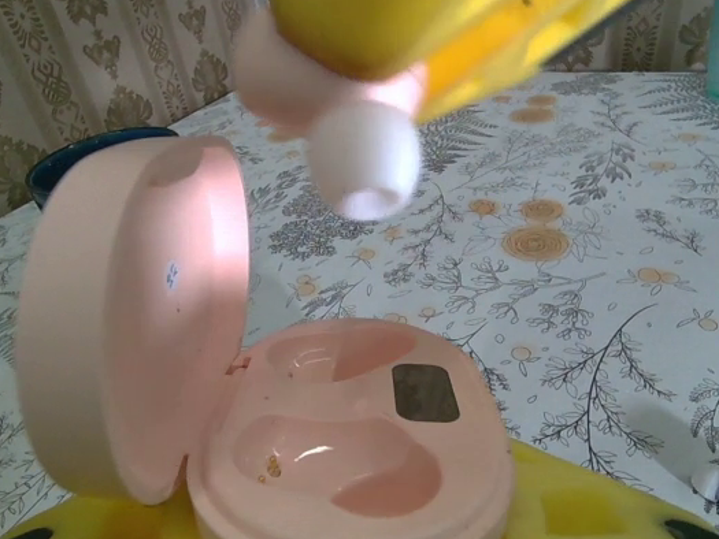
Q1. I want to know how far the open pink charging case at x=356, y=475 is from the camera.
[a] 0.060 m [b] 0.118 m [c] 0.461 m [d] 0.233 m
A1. a

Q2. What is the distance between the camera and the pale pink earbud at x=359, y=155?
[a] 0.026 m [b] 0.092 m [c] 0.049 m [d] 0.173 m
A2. c

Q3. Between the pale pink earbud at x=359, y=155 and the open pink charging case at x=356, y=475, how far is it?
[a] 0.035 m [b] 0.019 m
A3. a

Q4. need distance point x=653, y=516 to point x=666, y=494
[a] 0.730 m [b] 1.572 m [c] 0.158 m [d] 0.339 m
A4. c

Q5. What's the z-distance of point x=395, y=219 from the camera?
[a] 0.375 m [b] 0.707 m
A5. a

